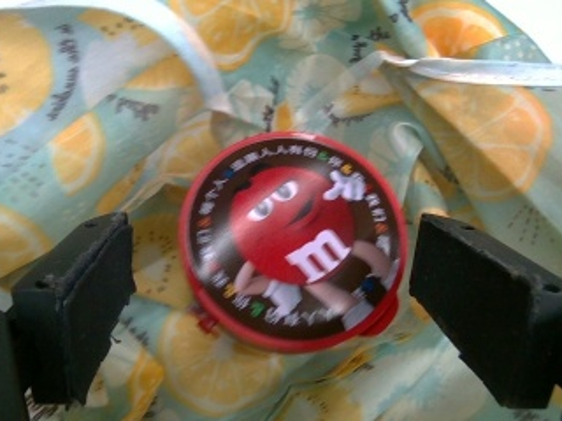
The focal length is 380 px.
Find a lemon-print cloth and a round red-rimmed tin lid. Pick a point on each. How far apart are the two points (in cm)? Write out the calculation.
Lemon-print cloth: pixel (41, 148), depth: about 12.3 cm
Round red-rimmed tin lid: pixel (294, 234), depth: about 10.3 cm
Gap in the image plane: about 8.3 cm
Depth gap = 12.3 - 10.3 = 2.0 cm
Total distance = sqrt(gap in the image plane^2 + depth gap^2) = sqrt(8.3^2 + 2.0^2) = 8.5 cm
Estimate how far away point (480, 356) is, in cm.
7.5
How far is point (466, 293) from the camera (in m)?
0.079
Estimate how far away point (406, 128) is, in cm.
15.4
